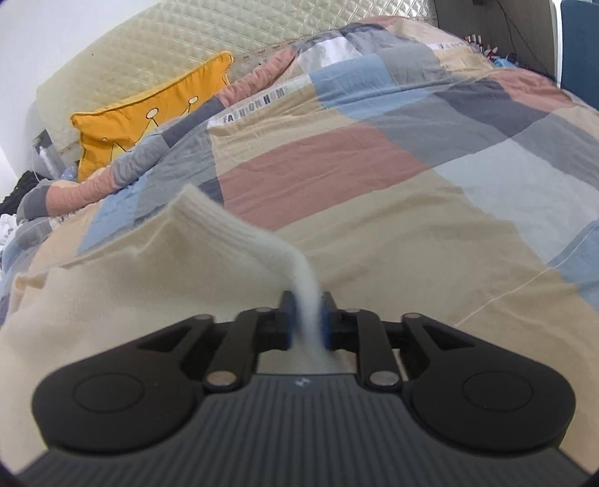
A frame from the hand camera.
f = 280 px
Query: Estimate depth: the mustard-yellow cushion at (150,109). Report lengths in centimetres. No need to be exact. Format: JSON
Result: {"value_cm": 76}
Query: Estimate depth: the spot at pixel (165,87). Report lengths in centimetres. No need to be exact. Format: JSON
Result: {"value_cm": 77}
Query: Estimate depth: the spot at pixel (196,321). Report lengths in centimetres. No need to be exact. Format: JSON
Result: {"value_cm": 9}
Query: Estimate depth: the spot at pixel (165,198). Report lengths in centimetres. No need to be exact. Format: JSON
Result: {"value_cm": 43}
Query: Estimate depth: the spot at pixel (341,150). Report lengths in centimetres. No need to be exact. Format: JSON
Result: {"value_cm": 37}
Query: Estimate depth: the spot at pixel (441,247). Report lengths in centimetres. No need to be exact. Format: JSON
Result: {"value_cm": 20}
